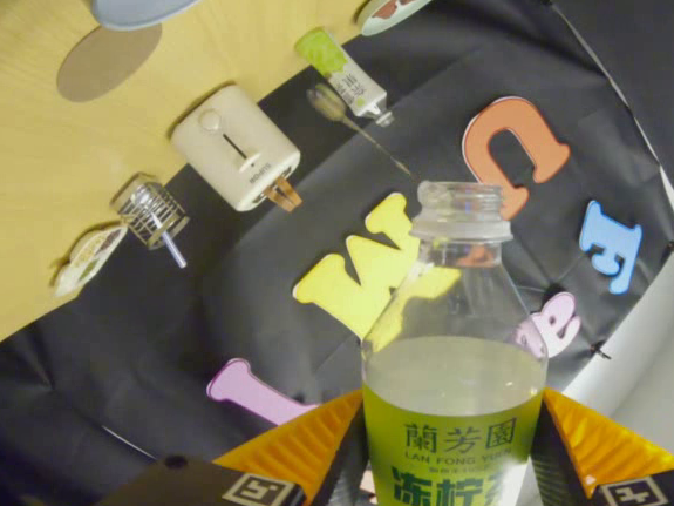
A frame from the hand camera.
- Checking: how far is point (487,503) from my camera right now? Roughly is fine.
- 10 centimeters
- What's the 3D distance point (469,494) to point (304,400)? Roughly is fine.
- 93 centimeters
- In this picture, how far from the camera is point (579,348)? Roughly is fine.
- 110 centimeters
